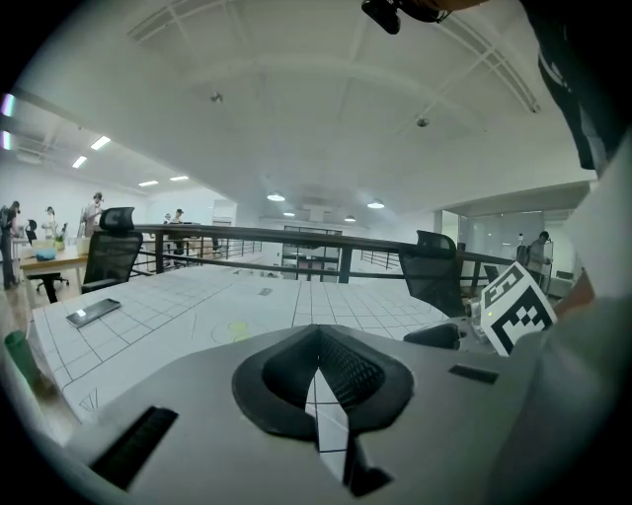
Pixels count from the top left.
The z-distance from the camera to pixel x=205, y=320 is 0.30 metres.
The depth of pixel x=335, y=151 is 3.48 metres.
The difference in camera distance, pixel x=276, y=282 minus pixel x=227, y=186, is -3.11 metres.
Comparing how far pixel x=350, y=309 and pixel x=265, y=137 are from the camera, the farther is pixel x=265, y=137.
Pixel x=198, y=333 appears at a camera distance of 0.25 metres.
